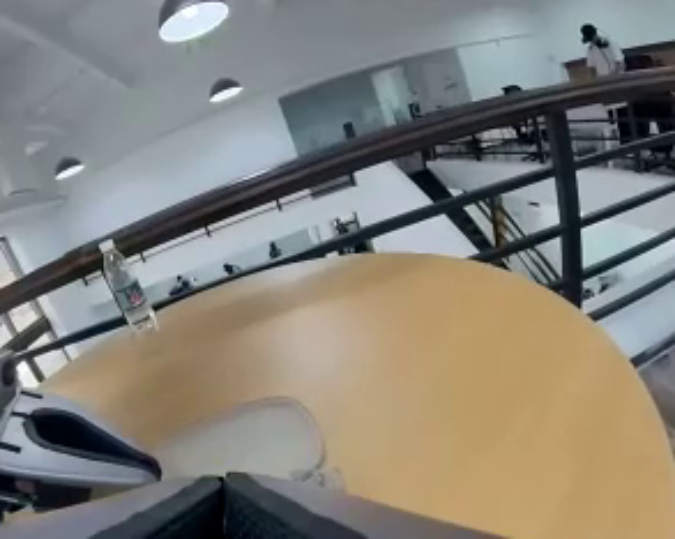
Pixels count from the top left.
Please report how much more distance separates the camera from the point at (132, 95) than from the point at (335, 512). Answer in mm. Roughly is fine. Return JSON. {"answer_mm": 4585}
